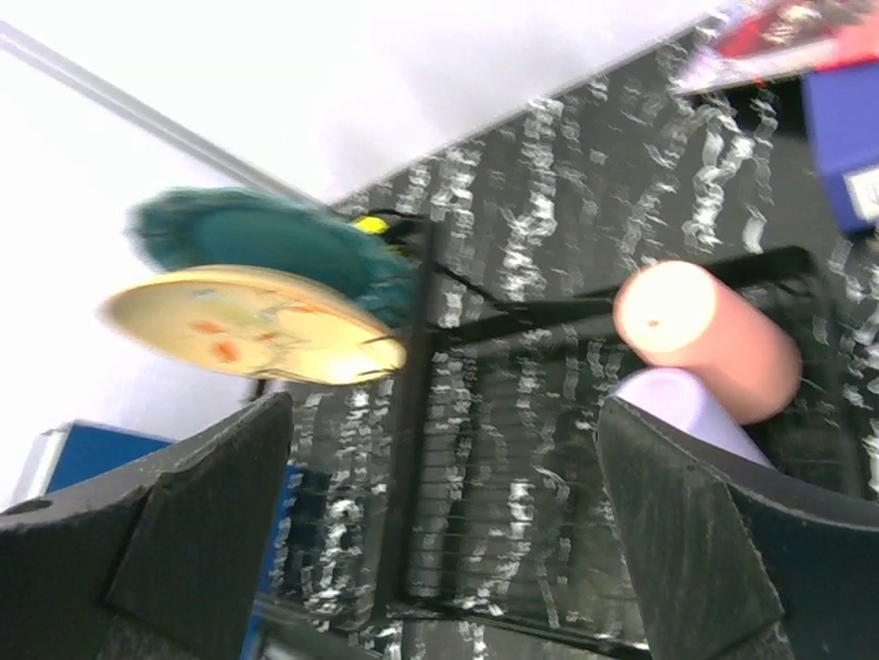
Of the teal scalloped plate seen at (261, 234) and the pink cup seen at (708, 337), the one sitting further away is the teal scalloped plate.
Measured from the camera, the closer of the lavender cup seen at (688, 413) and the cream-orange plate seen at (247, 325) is the lavender cup.
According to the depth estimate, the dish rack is thirteen inches from the camera.
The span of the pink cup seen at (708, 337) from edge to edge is two inches.
